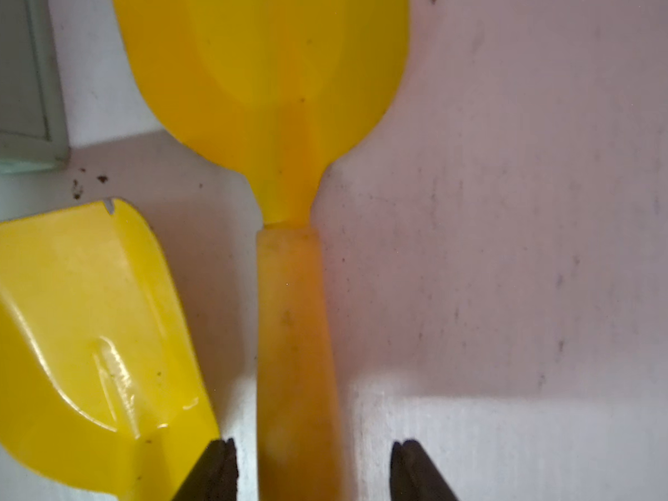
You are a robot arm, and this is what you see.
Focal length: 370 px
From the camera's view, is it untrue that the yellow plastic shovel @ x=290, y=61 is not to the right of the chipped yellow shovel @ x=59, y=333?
yes
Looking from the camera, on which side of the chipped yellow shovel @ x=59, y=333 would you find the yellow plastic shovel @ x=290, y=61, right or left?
right
